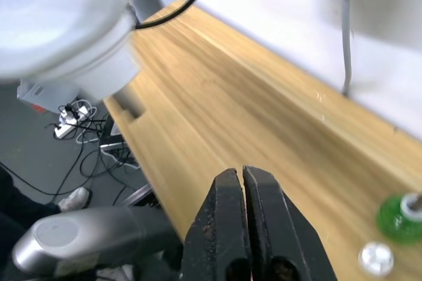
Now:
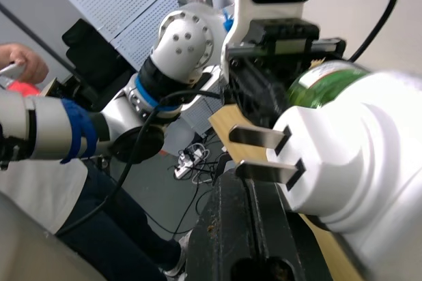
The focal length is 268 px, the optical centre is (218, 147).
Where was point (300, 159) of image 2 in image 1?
moved
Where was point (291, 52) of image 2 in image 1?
out of view
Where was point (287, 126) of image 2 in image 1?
moved
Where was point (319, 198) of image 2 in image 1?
moved
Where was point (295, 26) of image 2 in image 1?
moved
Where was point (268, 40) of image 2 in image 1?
out of view
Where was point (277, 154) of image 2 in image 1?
moved
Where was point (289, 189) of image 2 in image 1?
moved
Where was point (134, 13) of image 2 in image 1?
out of view
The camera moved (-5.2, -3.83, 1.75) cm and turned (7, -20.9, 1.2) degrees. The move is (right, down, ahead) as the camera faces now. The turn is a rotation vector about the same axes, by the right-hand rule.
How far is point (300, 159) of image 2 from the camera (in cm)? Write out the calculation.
Match in image 1: it moved, so can't triangulate
Estimated depth ≈ 6.8 cm
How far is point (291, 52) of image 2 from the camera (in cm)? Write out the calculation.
Match in image 1: out of view, so can't triangulate
Estimated depth ≈ 15.9 cm
